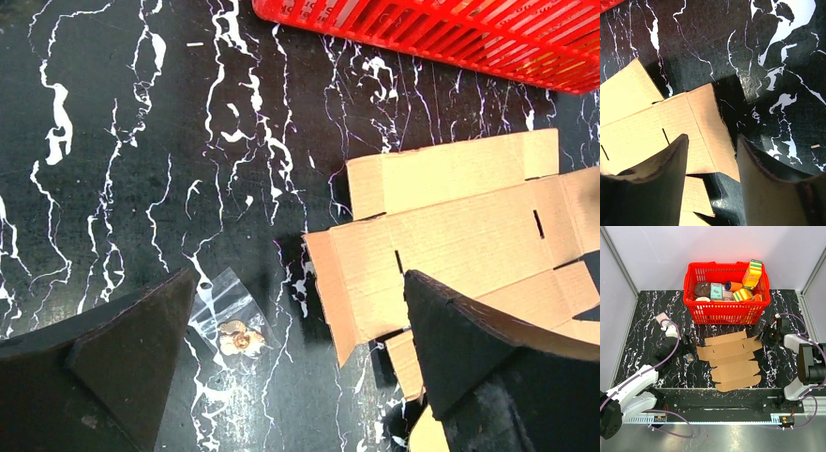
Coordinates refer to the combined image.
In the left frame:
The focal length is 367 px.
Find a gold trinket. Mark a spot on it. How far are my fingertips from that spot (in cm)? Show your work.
Where the fingertips would meet: pixel (297, 276), depth: about 14.9 cm
Gold trinket: pixel (235, 336), depth: about 23.9 cm
Ahead = object depth - fingertip depth = 23.9 - 14.9 = 9.0 cm
Right of the fingertips: about -4.2 cm
Down from the fingertips: about 5.0 cm
Total distance = sqrt(ahead^2 + right^2 + down^2) = sqrt(9.0^2 + (-4.2)^2 + 5.0^2) = 11.1 cm
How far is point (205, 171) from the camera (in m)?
0.252
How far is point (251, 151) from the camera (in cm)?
26.6
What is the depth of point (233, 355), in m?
0.238
